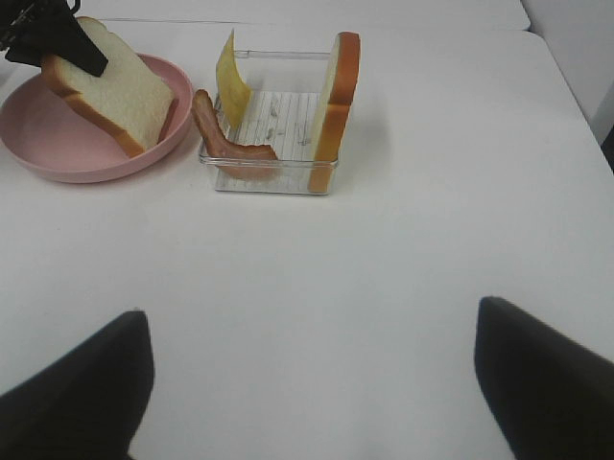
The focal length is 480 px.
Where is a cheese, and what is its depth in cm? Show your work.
Location: (231, 78)
Opposite edges: (224, 44), (241, 122)
Size in the image = √((241 − 224)² + (122 − 44)²) = 80 px
Real size ≈ 8.5 cm
Distance from the camera = focal length × real size ÷ size in the image = 480 × 8.5 ÷ 80 = 51.0 cm
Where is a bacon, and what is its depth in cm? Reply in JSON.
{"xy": [219, 147], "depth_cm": 45.2}
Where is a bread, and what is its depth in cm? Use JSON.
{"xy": [336, 96], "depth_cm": 38.9}
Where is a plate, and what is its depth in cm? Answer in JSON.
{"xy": [58, 158], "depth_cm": 50.6}
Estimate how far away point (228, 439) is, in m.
0.328
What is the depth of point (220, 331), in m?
0.381
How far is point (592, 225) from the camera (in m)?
0.448
